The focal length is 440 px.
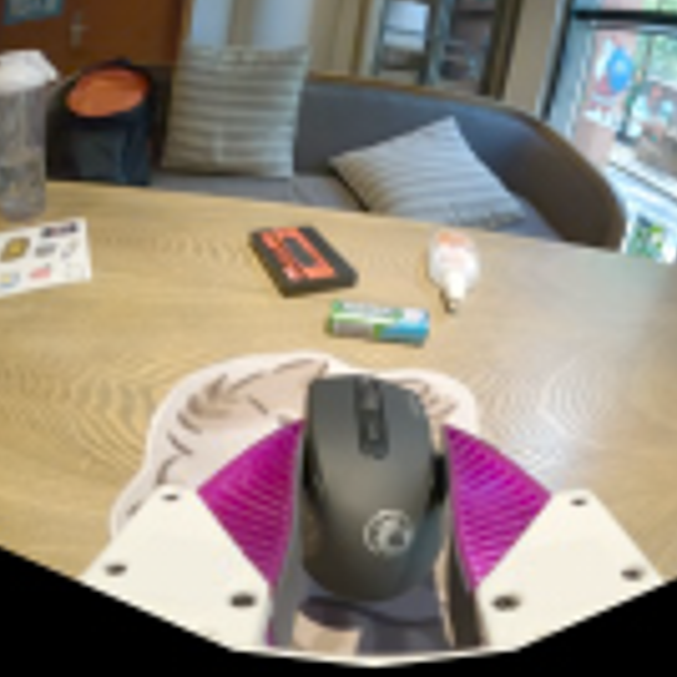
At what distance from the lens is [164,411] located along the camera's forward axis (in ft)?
0.95

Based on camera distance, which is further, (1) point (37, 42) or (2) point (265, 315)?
(1) point (37, 42)

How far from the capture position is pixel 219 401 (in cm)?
30.6

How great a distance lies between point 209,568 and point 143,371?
0.863ft

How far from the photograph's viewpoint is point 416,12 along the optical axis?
73.00 inches

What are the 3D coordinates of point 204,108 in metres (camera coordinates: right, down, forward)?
(-0.431, -0.690, 1.192)

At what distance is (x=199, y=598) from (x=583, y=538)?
0.09 m

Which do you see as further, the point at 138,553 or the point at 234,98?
the point at 234,98

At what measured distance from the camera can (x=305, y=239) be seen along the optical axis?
1.603ft

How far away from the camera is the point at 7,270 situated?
0.38 metres

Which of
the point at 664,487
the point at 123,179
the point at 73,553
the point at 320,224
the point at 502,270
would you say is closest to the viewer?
the point at 73,553

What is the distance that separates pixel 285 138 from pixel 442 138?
0.51m

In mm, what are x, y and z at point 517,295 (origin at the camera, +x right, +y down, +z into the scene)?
(206, -45, 479)

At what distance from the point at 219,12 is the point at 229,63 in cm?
147.5

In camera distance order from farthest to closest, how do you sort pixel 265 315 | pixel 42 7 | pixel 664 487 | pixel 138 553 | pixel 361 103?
pixel 42 7 > pixel 361 103 > pixel 265 315 > pixel 664 487 > pixel 138 553

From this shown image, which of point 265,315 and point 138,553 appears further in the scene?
point 265,315

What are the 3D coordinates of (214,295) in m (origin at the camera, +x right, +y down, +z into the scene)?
(-0.118, -0.038, 0.408)

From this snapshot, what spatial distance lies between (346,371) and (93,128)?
1.14 meters

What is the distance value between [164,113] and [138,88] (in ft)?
0.43

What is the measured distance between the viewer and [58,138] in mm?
1014

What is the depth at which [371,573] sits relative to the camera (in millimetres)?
130

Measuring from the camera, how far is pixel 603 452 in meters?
0.29

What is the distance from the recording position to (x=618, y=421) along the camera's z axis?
32.3 centimetres
